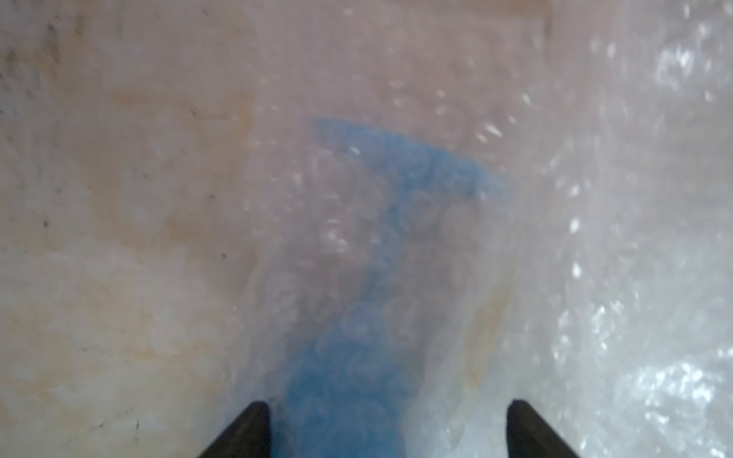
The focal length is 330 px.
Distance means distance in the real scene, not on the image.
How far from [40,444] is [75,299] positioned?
0.07m

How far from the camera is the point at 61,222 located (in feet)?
0.51

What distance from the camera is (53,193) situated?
0.15 meters

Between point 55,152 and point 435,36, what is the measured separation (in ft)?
0.57

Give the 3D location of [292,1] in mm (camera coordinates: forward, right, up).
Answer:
(149, -32, 94)

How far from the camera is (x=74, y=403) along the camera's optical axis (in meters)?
0.16

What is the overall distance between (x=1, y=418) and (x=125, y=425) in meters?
0.05

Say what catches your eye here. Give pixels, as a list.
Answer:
- wrap [400, 226]

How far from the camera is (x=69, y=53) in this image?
0.491 ft

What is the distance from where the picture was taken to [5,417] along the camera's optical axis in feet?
0.54

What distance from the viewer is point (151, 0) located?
14.8 cm

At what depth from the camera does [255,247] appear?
160 mm

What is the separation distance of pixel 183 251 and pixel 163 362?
0.171 feet

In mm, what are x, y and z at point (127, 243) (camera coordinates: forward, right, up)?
(158, -108, -6)

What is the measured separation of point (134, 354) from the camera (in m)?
0.16
